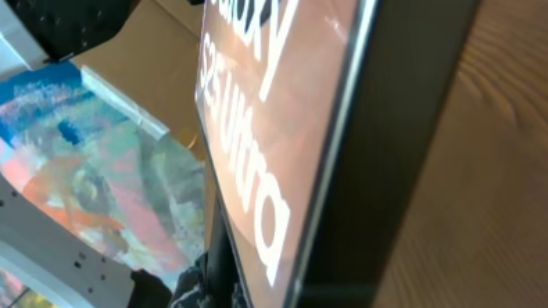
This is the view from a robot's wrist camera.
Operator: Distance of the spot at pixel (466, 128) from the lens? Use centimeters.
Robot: The spot at pixel (466, 128) sits about 49.6 cm away.
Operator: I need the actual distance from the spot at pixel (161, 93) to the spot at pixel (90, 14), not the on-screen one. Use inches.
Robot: Somewhere around 29.3 in.
